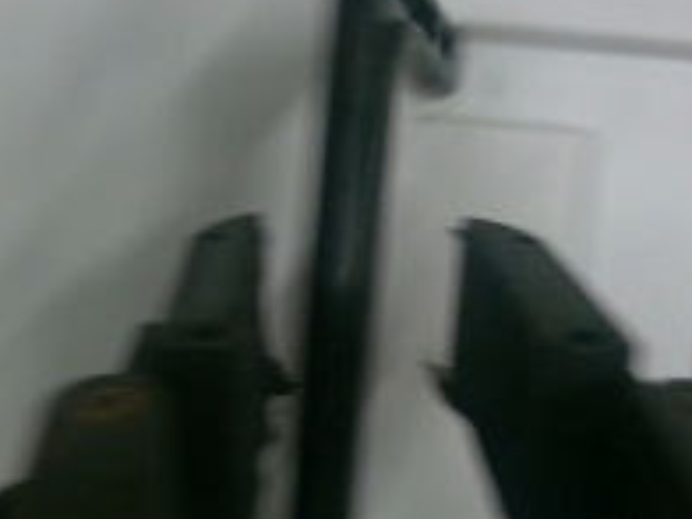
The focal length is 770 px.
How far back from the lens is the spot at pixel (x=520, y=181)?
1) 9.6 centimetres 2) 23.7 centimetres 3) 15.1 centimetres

3)

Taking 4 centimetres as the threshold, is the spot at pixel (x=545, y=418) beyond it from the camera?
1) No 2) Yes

2)

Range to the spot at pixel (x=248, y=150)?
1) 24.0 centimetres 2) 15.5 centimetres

2)

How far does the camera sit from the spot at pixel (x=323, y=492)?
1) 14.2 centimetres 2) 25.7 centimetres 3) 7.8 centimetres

3)

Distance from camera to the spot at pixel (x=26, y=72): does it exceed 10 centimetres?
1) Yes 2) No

1)

